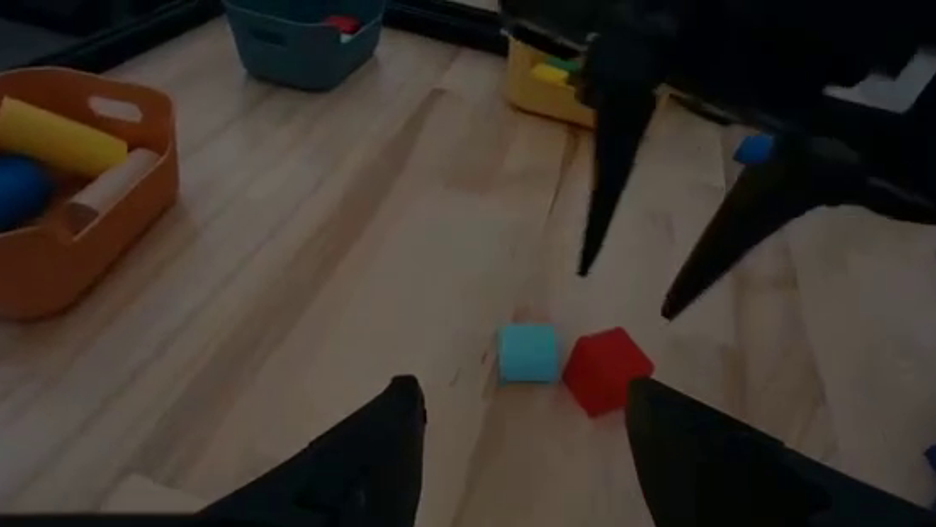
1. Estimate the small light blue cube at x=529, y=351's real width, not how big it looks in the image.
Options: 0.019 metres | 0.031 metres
0.031 metres
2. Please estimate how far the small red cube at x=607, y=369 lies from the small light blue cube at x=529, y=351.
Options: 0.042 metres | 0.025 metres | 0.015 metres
0.042 metres
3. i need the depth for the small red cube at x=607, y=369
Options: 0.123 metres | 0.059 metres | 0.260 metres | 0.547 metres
0.260 metres
